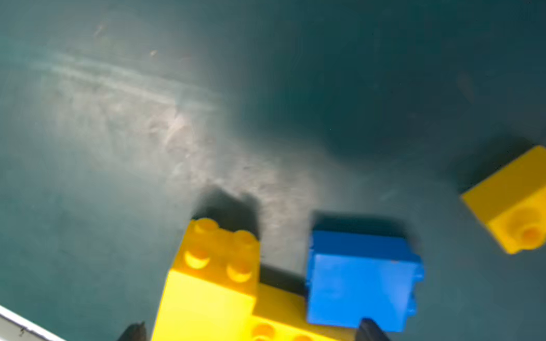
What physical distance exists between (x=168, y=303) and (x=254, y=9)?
0.10 metres

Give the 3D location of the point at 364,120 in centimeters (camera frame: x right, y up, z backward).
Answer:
(3.4, 1.8, -13.4)

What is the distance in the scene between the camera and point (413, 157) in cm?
14.0

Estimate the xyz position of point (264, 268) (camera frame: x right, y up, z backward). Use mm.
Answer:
(-5, -40, -159)

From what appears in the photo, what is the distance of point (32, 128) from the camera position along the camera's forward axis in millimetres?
133

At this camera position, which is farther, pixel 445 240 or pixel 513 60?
pixel 445 240

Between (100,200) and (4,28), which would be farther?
(100,200)

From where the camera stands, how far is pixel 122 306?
16.6 centimetres

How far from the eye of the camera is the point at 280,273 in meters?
0.16

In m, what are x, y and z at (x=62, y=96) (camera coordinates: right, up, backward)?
(-0.082, 0.027, -0.128)

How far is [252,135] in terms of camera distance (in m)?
0.14

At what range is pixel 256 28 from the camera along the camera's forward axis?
121 millimetres

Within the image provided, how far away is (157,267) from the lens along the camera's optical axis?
0.519ft

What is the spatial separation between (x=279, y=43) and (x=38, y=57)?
0.09 metres

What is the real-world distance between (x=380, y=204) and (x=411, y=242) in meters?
0.02

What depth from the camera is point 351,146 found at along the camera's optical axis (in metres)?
0.14

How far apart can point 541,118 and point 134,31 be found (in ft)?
0.49

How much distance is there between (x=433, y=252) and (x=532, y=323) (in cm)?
5.8

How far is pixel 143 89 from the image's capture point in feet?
0.42
